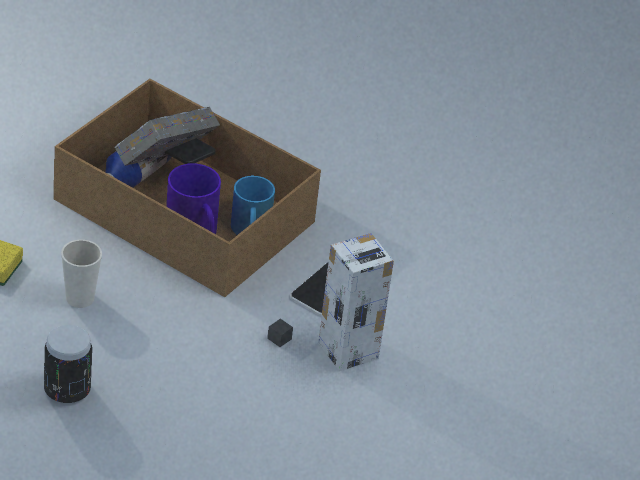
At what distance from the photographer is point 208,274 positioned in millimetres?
3902

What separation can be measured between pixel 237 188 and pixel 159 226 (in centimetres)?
17.3

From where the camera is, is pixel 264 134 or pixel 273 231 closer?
pixel 273 231

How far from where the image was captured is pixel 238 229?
4.01m

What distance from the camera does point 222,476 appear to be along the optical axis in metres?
3.60

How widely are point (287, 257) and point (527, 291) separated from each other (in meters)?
0.42

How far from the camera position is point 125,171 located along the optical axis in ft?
13.26

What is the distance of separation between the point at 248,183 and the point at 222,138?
0.405 feet

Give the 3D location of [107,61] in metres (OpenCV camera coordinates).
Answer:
(-0.401, -0.337, 4.366)

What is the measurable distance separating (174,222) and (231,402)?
0.35 metres

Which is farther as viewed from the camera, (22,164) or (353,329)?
(22,164)

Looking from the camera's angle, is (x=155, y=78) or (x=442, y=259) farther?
(x=155, y=78)

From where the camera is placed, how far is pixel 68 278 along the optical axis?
12.505ft

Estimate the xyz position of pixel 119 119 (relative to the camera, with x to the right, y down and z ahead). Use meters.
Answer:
(-0.356, -0.214, 4.111)

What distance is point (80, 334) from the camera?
3648 millimetres

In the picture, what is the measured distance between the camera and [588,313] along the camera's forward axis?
13.002 ft

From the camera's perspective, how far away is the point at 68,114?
13.896 ft
